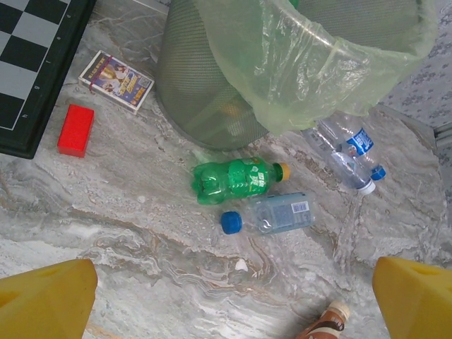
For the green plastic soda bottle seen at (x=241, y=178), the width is 5.5 centimeters.
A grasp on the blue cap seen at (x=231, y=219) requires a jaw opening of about 3.0 centimeters.
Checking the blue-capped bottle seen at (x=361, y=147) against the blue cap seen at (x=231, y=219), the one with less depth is the blue cap.
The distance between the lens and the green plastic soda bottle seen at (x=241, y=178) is 39.9 centimeters.
